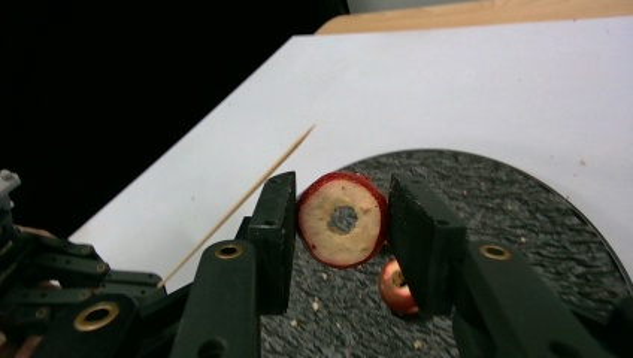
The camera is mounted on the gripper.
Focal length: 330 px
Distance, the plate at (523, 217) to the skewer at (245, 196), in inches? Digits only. 9.4
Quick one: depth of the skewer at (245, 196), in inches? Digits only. 13.0
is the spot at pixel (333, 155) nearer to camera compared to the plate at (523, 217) No
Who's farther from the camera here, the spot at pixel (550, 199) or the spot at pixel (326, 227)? spot at pixel (550, 199)
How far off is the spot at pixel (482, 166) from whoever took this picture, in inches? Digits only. 8.0
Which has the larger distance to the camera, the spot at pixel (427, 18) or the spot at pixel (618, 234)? spot at pixel (427, 18)
